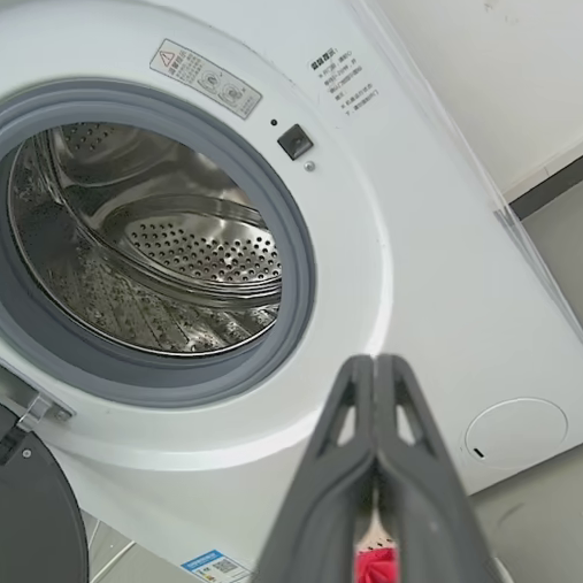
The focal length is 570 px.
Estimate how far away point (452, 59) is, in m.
0.953
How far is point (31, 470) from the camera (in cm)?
58.7
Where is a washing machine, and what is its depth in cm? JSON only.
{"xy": [71, 160], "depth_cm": 84.8}
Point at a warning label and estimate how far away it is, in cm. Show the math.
Position in the image: (178, 62)
Edges: (157, 51), (255, 105)
Size in the image = sqrt((255 - 157)^2 + (105 - 51)^2) = 112 px
Actual size ≈ 8.0 cm
Depth = focal length * actual size / size in the image = 570 * 8.0 / 112 = 40.7 cm
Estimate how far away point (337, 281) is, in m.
0.534
